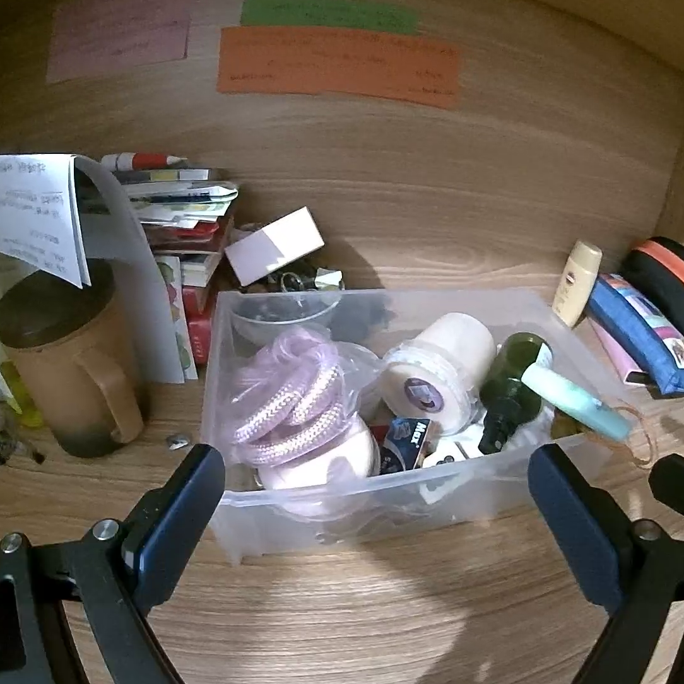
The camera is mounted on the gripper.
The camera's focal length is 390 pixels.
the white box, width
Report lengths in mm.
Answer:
34 millimeters
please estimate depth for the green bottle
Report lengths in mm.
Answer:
227 millimeters
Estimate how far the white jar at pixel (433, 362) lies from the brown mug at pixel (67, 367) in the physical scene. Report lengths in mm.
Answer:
211 millimeters
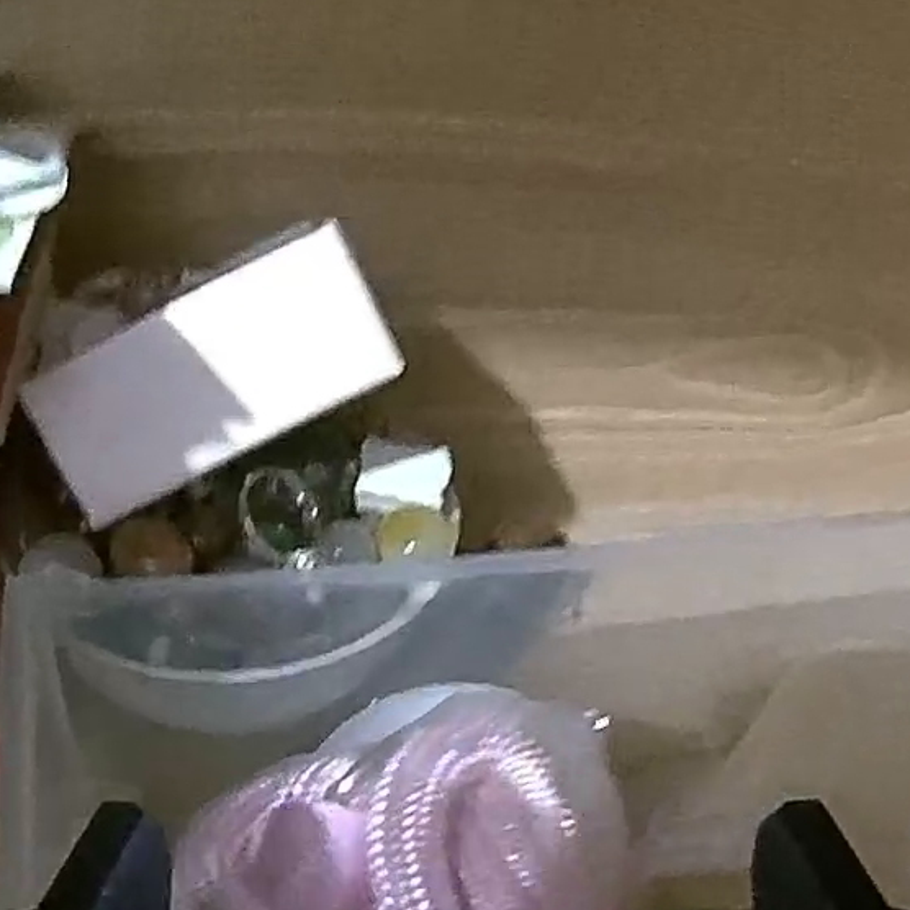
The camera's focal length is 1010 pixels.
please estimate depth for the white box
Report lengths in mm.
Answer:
190 millimeters
